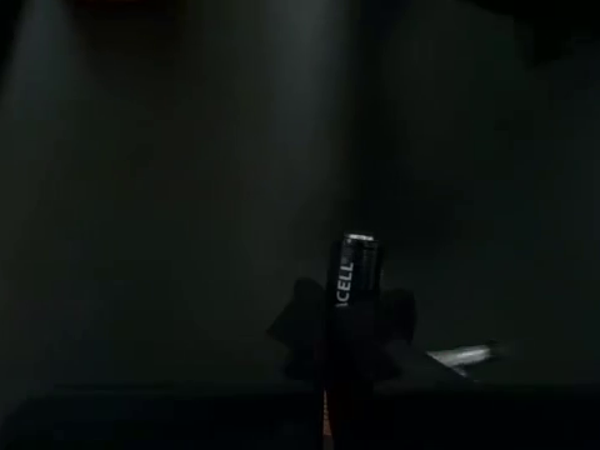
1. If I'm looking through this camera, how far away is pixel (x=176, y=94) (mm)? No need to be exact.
268
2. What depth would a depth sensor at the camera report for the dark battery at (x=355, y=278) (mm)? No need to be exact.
97
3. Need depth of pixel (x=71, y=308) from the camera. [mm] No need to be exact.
204
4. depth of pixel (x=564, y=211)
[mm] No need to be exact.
254
